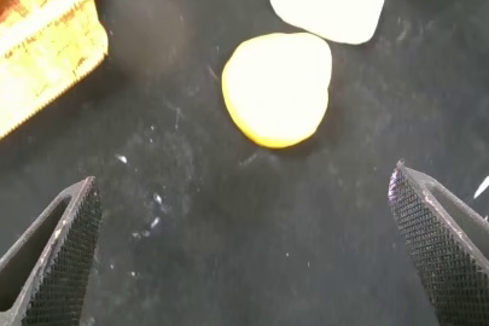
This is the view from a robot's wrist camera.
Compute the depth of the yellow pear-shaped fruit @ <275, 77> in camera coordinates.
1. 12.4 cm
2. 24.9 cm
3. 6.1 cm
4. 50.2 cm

2.

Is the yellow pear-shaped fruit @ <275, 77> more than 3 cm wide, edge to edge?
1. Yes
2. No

1.

